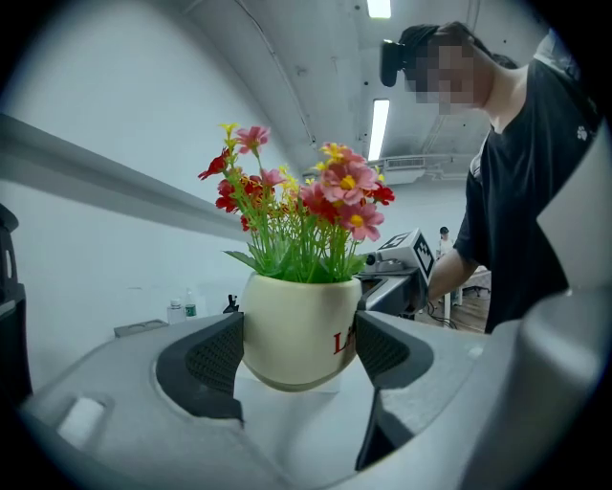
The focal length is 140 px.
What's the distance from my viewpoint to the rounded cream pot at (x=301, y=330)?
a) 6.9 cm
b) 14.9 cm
a
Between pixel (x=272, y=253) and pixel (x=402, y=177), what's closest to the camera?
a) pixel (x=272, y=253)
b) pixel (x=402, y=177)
a
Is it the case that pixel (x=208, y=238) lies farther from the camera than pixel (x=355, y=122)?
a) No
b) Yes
a
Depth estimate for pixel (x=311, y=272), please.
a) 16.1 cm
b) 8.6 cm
b
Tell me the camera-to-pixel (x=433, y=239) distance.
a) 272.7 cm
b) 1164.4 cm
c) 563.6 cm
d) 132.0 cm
a
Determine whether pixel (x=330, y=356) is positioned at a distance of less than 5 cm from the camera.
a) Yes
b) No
b
